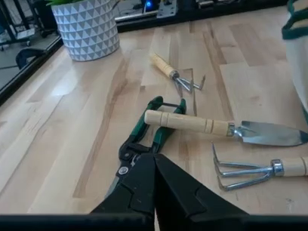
What's the along-axis gap between the gripper tips and the pruners at x=144, y=135?
a. 0.186 m
b. 0.823 m
c. 1.729 m
d. 0.391 m
Answer:
a
